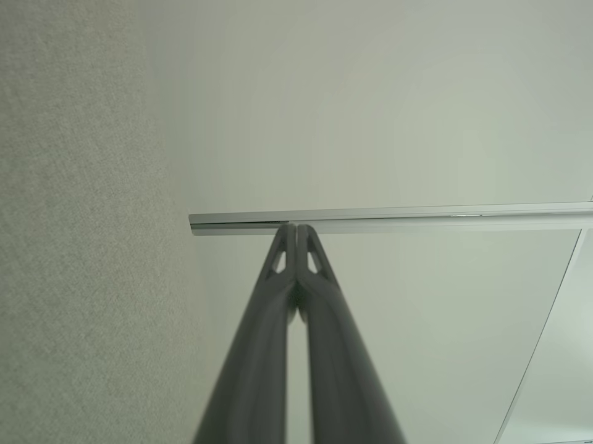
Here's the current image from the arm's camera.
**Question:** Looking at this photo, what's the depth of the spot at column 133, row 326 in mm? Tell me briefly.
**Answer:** Roughly 270 mm from the viewpoint.

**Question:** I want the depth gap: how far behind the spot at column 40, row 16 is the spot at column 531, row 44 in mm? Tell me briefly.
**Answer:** The spot at column 531, row 44 is 388 mm farther back.

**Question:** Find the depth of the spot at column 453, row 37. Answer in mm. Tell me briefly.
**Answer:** Roughly 568 mm.

